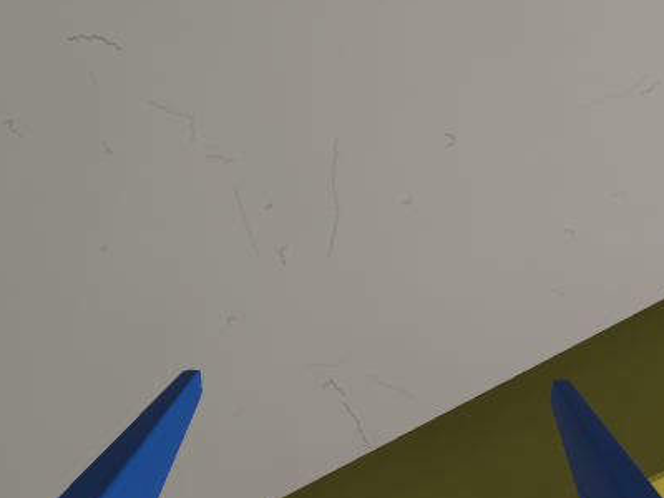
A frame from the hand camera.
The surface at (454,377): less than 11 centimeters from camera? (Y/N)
N
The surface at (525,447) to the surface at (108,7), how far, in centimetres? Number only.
13.8
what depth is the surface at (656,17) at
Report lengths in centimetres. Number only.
13.2
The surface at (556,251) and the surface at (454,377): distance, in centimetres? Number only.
4.5
